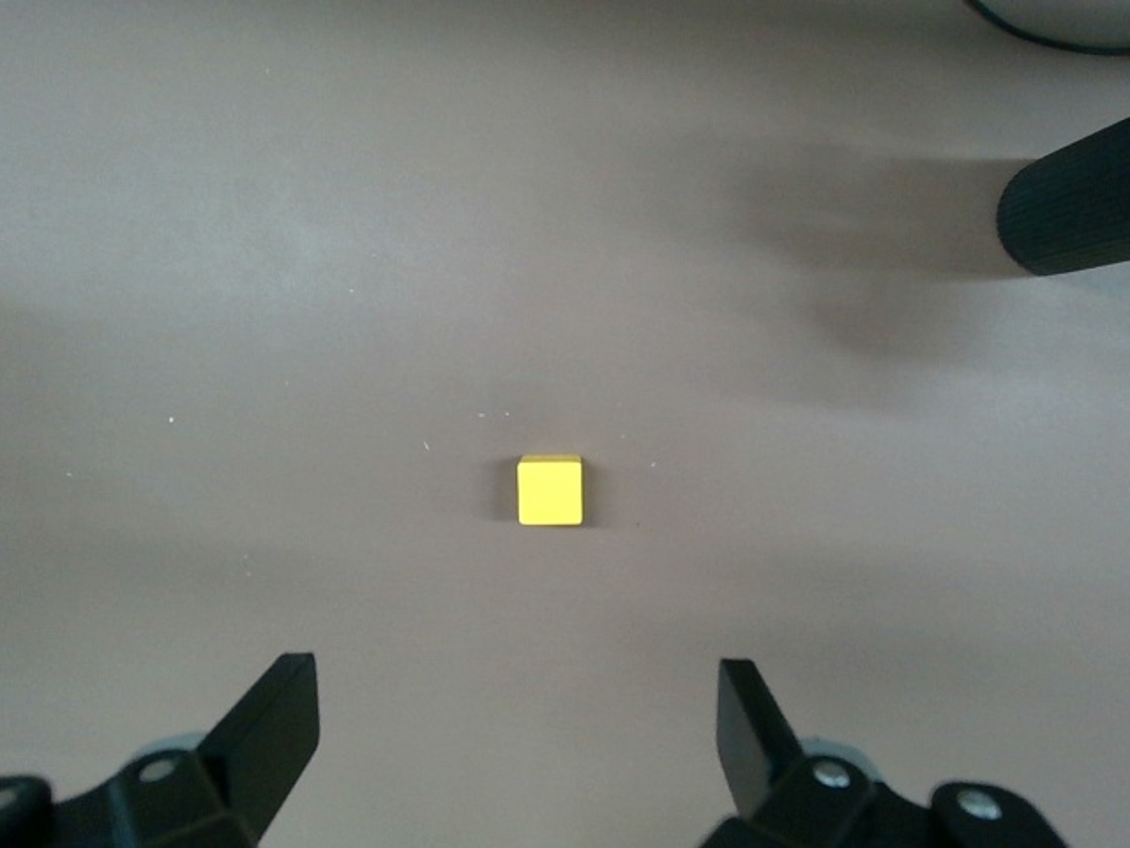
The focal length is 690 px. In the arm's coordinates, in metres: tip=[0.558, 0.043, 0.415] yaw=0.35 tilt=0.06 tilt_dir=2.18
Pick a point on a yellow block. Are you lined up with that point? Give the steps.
Yellow block: pixel (551, 493)
Spot straight below the gripper: (559, 476)
Error right in the picture ≈ -0.006 m
Error up in the picture ≈ -0.014 m
Picture right, in the arm's axes = (cos(yaw), sin(yaw)) = (cos(0.35), sin(0.35)) = (0.939, 0.343)
Picture up, in the arm's axes = (-sin(yaw), cos(yaw)) = (-0.343, 0.939)
Move = error right × picture right + error up × picture up = -0.006 × (0.939, 0.343) + (-0.014) × (-0.343, 0.939) = (-0.001, -0.015) m
Goal = tip + move = (0.558, 0.043) + (-0.001, -0.015) = (0.557, 0.028) m
Length of the move = √((-0.001)² + (-0.015)²) = 0.015 m
Lined up (within 0.02 m)? 0.015 < 0.02, so yes
